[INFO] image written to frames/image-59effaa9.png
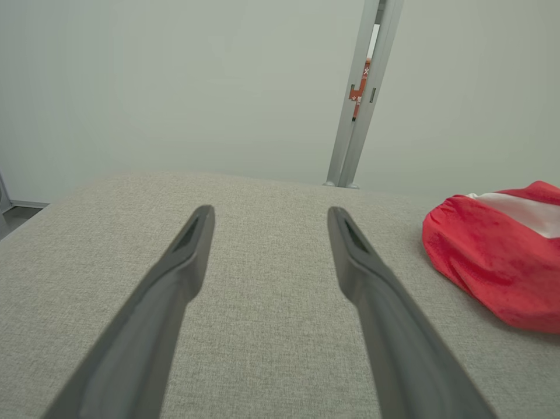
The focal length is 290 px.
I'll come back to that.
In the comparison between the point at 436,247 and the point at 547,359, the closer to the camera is the point at 547,359.
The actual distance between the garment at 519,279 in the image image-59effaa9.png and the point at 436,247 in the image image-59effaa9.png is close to 77mm.
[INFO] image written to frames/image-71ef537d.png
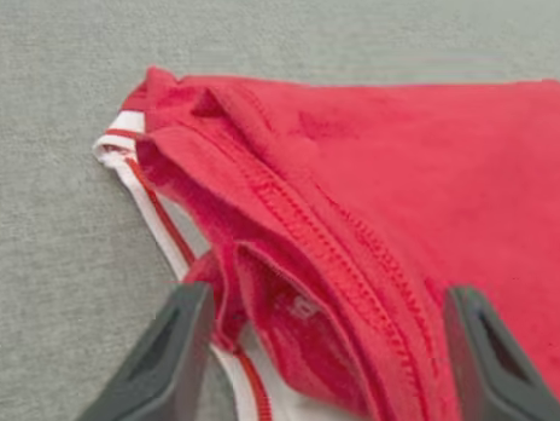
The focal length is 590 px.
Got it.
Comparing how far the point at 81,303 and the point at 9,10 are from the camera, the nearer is the point at 81,303.
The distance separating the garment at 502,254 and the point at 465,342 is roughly 79mm.
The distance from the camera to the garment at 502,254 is 161mm.
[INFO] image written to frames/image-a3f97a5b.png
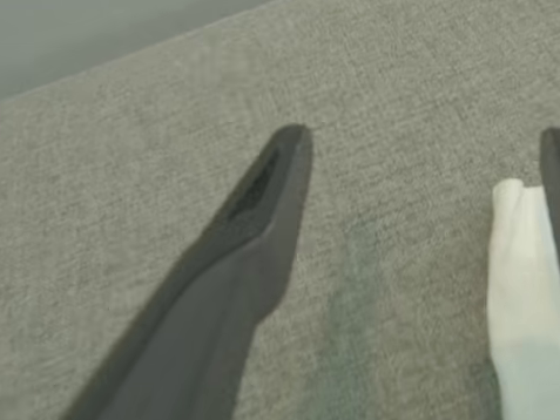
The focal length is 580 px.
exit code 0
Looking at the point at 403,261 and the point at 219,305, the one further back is the point at 403,261.
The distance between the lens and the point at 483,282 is 123mm.
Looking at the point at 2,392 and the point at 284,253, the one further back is the point at 2,392.
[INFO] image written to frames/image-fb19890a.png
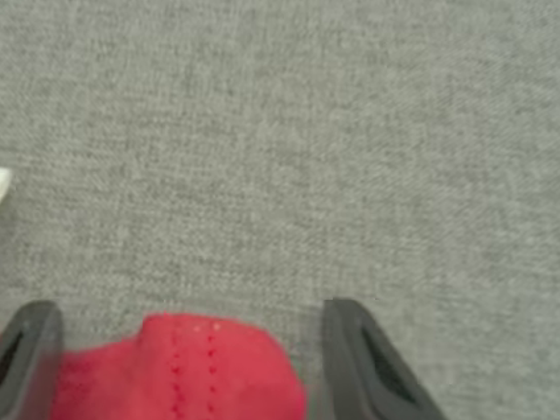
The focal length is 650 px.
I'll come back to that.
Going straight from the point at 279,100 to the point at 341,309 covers 48mm.
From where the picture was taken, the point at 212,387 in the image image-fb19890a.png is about 89mm away.
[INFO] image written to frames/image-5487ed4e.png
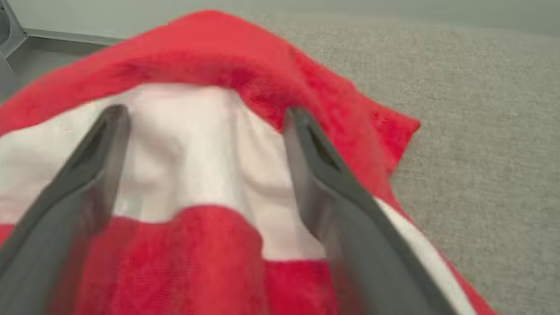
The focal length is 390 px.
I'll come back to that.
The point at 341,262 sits 80mm from the camera.
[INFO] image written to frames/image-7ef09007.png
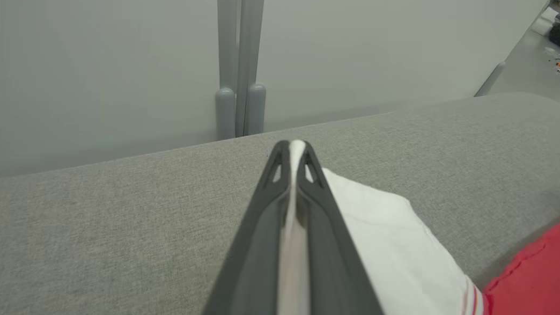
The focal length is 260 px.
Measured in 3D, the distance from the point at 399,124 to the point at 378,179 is 120mm.
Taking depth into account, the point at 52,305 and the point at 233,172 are 143mm apart.
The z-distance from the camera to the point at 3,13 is 307mm.
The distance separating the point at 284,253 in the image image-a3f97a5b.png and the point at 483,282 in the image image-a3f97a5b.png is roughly 54mm.
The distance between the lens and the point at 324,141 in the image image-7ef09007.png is 284mm.
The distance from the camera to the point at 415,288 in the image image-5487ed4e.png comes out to 70mm.
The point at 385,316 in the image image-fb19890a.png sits 110mm from the camera.
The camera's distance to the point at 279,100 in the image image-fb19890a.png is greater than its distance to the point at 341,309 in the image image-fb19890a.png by 30mm.
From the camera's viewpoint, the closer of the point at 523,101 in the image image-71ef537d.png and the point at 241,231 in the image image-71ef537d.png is the point at 241,231 in the image image-71ef537d.png.
